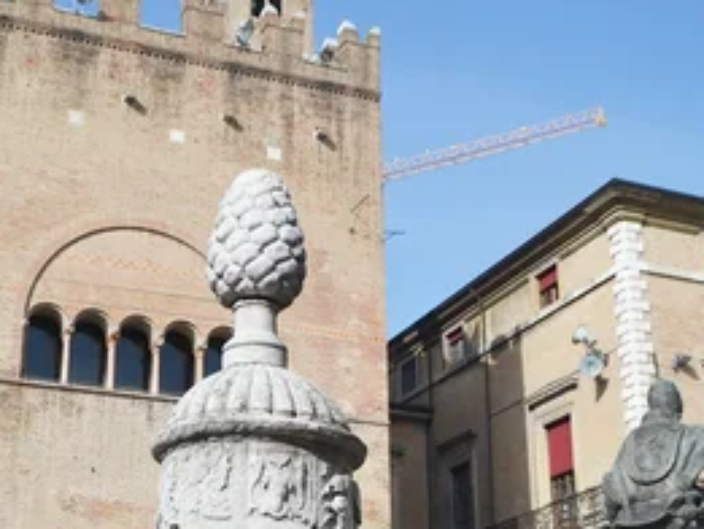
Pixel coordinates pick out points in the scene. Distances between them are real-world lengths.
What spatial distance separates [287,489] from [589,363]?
1657cm

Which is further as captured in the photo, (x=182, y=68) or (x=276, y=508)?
(x=182, y=68)

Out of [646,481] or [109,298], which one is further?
[109,298]

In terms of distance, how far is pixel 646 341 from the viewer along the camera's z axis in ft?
71.0

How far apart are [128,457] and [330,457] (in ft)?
39.0

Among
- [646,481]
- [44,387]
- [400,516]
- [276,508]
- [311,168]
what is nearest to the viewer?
[276,508]

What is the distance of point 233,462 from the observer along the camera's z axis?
6355mm

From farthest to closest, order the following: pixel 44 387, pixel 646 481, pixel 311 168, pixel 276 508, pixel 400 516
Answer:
pixel 400 516
pixel 311 168
pixel 44 387
pixel 646 481
pixel 276 508

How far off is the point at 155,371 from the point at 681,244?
384 inches

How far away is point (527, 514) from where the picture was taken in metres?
22.7

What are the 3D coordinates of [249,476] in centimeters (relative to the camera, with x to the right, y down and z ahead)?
(-51, 105, 633)

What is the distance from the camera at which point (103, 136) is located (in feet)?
65.0

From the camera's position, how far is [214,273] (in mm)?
7510

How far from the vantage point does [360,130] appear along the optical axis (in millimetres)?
21768

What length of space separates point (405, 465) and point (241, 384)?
67.6ft

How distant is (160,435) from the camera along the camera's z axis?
667 centimetres

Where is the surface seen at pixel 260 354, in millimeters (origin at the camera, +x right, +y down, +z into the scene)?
(-508, 501, 7081)

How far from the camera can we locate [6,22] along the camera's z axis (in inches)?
778

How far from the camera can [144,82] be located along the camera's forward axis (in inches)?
805

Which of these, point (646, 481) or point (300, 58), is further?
point (300, 58)

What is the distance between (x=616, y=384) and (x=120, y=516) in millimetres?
8818

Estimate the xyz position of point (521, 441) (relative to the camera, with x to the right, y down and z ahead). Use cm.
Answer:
(315, 330, 2428)

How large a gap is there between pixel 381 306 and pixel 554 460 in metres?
5.03
